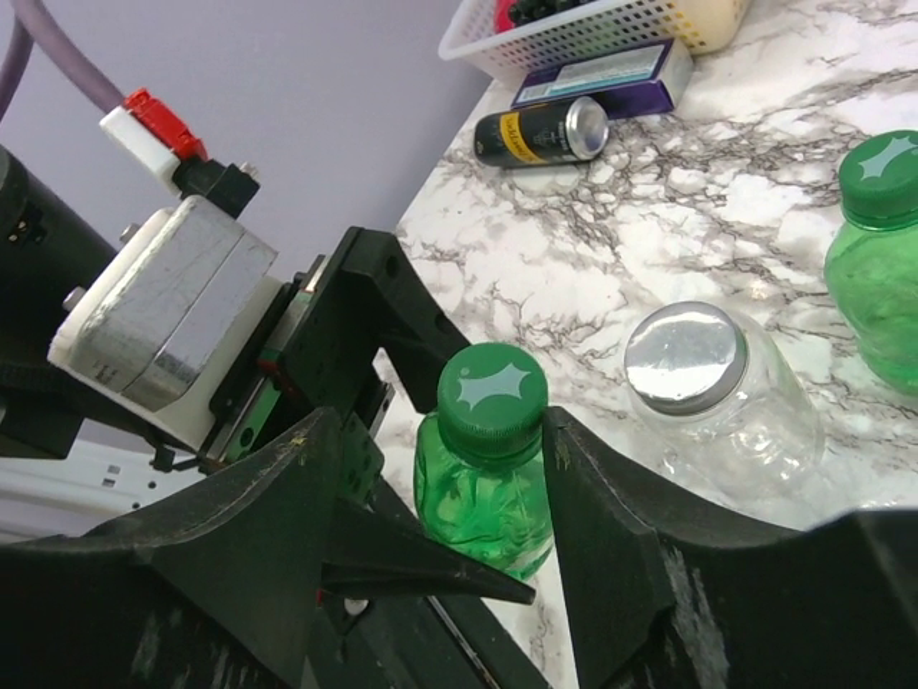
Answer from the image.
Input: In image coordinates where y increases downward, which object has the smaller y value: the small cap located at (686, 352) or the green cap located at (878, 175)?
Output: the green cap
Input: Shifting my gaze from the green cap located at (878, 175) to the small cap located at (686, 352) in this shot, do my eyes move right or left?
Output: left
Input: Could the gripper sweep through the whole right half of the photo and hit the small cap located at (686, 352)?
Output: yes
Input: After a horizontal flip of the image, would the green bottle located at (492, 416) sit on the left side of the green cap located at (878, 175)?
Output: no
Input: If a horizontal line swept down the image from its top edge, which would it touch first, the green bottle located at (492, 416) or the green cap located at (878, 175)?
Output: the green cap
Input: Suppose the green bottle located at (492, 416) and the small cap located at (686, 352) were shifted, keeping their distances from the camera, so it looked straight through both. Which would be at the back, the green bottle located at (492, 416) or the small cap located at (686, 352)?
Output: the small cap
